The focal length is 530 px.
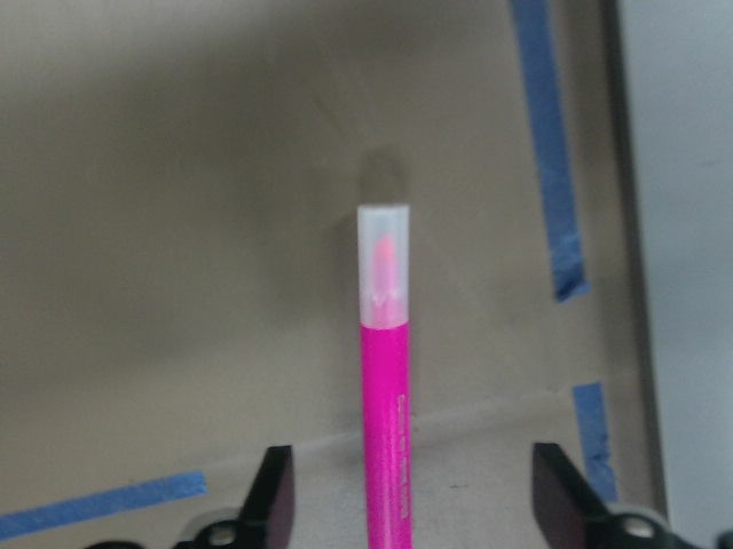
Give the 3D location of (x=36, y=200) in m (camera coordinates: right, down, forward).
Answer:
(-0.104, -0.024, 0.166)

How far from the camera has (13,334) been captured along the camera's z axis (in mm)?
177

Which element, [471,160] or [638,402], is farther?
[638,402]

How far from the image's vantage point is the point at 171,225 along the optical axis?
0.168 m

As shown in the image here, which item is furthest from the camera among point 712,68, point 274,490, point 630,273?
point 630,273

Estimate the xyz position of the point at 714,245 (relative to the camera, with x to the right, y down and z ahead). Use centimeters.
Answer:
(10.3, -0.9, 15.9)

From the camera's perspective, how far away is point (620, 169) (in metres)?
0.161

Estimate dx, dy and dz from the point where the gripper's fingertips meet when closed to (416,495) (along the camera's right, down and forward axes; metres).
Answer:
(0.005, 0.022, 0.033)

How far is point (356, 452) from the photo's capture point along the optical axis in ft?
0.619

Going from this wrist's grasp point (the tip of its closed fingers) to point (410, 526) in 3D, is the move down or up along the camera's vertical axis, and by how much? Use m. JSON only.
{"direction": "down", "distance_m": 0.033}

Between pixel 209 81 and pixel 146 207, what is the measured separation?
44 millimetres

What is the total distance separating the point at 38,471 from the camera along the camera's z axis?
191 millimetres

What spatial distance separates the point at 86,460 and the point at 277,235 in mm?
109

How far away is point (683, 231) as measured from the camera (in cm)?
15.8

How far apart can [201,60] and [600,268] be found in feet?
0.453

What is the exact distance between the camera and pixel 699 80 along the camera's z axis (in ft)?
0.484

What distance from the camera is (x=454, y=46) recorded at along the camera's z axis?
15.4cm

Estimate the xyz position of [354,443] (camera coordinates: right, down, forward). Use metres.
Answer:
(-0.005, 0.059, 0.188)

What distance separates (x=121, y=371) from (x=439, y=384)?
10.8 cm

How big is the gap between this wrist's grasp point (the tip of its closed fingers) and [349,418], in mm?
32

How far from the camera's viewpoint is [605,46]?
0.501ft

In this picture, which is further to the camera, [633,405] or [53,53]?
[633,405]

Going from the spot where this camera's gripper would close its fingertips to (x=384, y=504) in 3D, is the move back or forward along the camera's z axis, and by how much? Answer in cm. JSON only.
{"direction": "forward", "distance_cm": 2.2}

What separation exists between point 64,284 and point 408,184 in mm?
116

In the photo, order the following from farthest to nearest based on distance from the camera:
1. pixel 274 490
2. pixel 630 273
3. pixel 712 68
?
pixel 630 273, pixel 712 68, pixel 274 490

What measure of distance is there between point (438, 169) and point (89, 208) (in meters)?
0.109

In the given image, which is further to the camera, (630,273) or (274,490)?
(630,273)
